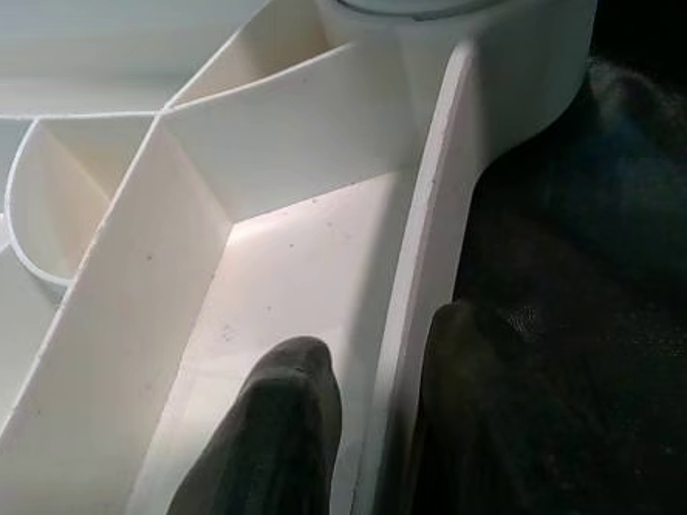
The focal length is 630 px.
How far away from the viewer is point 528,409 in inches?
2.64

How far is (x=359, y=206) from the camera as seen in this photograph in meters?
0.153

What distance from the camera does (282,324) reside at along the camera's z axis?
0.457 ft

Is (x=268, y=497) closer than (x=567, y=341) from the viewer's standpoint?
Yes

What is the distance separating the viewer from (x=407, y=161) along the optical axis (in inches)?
5.98

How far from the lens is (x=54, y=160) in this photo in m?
0.156

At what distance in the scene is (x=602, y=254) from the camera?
120mm

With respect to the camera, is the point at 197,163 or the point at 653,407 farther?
the point at 197,163

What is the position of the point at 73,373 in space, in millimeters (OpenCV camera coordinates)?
(-50, 22, 113)

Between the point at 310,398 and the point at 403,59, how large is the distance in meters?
0.083

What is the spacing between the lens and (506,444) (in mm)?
63

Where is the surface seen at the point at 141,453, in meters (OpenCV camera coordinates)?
(-0.042, 0.041, 0.128)

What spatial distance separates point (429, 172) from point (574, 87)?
0.053 m

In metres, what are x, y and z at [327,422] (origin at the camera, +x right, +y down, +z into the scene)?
(-0.002, 0.021, 0.079)

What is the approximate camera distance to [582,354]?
0.108 meters

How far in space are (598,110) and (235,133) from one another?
8.0 centimetres

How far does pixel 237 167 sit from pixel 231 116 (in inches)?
0.58

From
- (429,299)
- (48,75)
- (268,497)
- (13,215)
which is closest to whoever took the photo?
(268,497)

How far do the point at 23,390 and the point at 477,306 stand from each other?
0.076 metres

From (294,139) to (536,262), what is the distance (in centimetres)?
6.2

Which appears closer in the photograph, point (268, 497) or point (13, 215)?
point (268, 497)

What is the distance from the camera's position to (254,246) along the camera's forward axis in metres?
0.158

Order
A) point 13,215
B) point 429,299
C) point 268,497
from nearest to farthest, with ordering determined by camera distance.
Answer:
1. point 268,497
2. point 429,299
3. point 13,215
